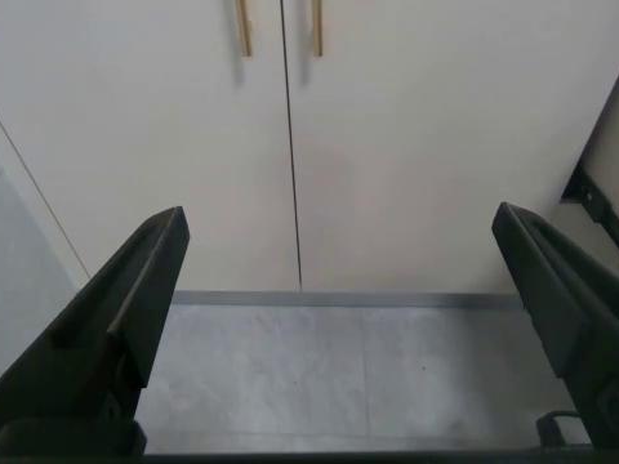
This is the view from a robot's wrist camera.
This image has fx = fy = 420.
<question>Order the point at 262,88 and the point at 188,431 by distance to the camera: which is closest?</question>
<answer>the point at 262,88</answer>
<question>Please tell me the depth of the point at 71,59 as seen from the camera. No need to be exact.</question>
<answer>52 centimeters</answer>
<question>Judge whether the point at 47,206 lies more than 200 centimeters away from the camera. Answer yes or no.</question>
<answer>no</answer>
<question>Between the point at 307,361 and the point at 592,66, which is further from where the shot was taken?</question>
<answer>the point at 307,361</answer>
